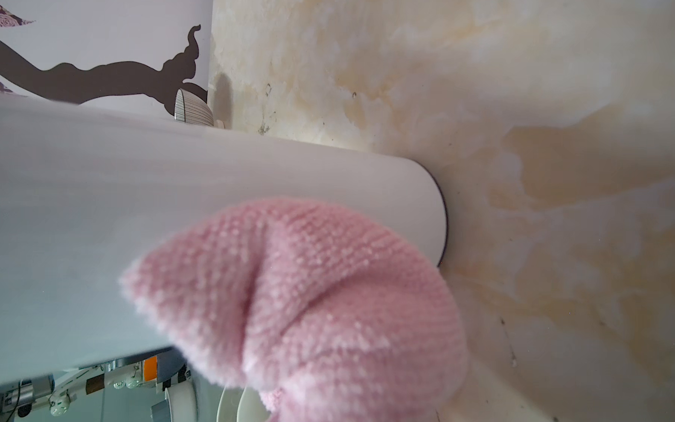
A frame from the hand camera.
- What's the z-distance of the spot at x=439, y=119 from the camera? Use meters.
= 0.121
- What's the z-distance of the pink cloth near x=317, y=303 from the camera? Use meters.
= 0.052
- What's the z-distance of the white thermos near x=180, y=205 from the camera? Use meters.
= 0.060
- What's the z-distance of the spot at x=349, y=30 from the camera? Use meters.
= 0.169
